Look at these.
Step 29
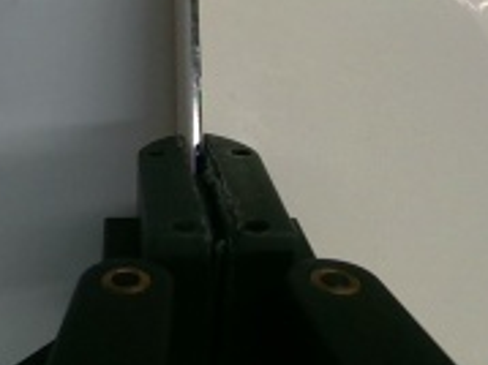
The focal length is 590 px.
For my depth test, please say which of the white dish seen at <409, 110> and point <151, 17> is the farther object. The white dish seen at <409, 110>.
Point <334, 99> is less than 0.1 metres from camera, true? No.
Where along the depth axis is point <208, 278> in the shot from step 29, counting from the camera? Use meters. 0.078 metres.
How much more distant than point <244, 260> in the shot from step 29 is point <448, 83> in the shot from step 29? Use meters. 0.119 metres.
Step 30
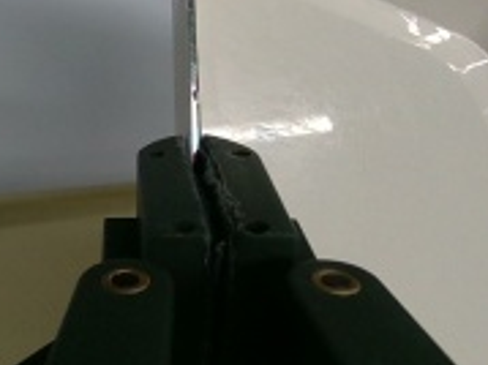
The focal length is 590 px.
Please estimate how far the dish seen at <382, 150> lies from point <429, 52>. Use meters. 0.054 metres.
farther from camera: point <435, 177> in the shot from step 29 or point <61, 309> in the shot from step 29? Point <435, 177> in the shot from step 29.
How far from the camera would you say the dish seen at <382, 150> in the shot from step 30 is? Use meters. 0.171 metres.
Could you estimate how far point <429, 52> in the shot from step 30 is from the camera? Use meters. 0.206 metres.
